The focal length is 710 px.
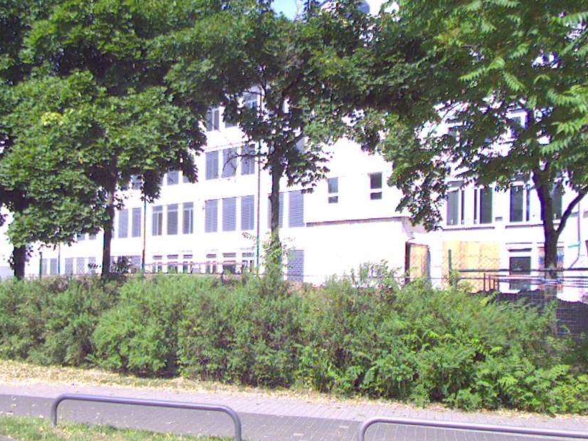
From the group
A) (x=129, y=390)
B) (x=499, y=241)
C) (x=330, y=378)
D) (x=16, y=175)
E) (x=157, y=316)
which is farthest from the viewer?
(x=499, y=241)

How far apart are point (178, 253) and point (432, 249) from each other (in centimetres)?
2274

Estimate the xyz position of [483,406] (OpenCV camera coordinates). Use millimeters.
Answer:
(2477, 2391, 9833)

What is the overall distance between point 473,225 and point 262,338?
3586 centimetres

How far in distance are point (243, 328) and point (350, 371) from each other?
5.41 feet

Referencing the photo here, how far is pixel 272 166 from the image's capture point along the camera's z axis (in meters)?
12.4

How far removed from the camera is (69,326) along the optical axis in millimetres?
11915

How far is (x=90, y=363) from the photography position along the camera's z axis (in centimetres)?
1200

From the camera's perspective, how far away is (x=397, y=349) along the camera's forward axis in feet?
34.8

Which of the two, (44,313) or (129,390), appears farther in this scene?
(44,313)

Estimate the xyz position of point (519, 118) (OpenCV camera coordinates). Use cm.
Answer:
(336, -146, 1177)

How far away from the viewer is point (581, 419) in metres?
9.25

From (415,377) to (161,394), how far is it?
3.70m

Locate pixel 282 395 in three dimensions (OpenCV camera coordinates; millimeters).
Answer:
(-173, 2410, 10144)

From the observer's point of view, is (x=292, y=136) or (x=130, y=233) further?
(x=130, y=233)

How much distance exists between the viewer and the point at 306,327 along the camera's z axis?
10.6 m

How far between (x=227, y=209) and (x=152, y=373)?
4554 centimetres

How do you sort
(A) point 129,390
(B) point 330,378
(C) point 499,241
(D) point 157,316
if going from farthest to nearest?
(C) point 499,241 > (D) point 157,316 > (B) point 330,378 > (A) point 129,390

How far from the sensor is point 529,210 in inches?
1702

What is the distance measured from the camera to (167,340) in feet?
37.0

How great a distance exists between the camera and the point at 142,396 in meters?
9.39

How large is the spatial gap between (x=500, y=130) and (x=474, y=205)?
108 ft

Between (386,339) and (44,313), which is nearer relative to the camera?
(386,339)
